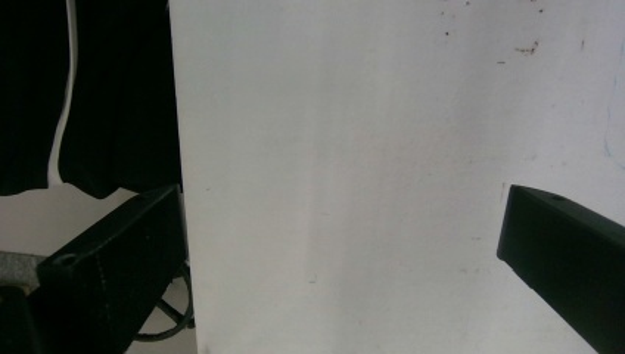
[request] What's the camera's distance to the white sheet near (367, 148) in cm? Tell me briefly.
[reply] The range from the camera to the white sheet near (367, 148) is 22.6 centimeters.
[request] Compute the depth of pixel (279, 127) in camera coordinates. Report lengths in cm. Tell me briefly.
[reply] Relative to the camera, pixel (279, 127) sits at a depth of 22.6 centimeters.
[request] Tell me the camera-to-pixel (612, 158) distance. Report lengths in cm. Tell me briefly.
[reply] In camera coordinates, pixel (612, 158) has a depth of 21.9 centimeters.
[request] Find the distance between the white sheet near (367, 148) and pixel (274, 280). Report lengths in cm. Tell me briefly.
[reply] A straight line from the white sheet near (367, 148) to pixel (274, 280) would be 12.6 centimeters long.
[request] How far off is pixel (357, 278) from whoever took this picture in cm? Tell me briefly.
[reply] Pixel (357, 278) sits 24.8 centimeters from the camera.
